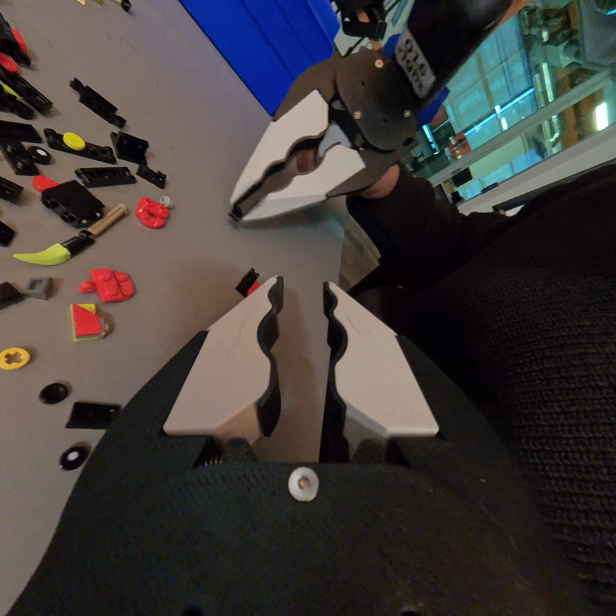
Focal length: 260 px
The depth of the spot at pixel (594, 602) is 11.3 centimeters.
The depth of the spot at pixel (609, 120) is 292.4 centimeters.
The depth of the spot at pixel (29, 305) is 10.5 centimeters.
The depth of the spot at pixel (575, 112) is 331.3 centimeters.
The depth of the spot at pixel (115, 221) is 14.2 centimeters.
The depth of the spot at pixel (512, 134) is 333.3 centimeters.
